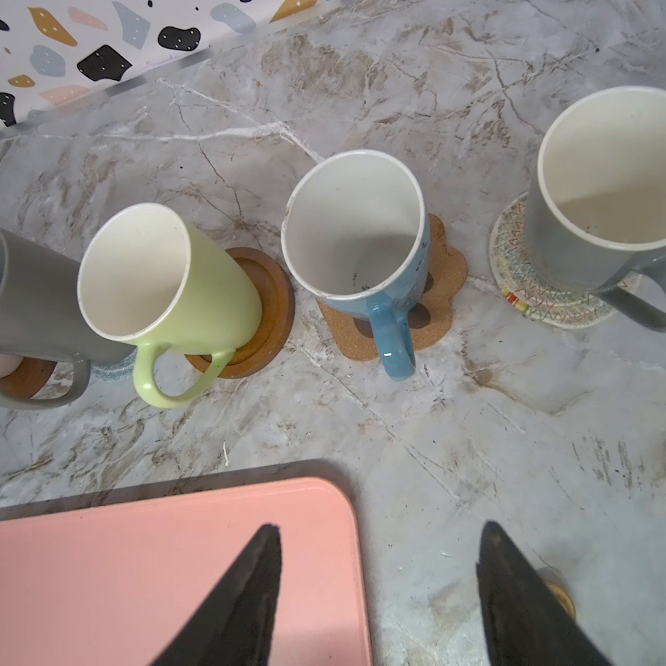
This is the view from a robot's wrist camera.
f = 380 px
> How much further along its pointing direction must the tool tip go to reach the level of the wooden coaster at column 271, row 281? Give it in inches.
9.6
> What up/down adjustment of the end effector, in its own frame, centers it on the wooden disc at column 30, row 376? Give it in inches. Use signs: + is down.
4.4
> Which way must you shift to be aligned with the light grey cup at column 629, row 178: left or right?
right
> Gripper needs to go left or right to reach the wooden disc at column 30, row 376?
left
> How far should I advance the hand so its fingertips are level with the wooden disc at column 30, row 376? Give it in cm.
24.5
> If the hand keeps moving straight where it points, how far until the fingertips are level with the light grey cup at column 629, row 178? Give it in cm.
17.3
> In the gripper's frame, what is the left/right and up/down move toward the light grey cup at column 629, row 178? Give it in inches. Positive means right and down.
(6.0, -2.5)
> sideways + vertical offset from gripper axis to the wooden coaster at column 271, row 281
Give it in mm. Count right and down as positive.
(-89, 22)
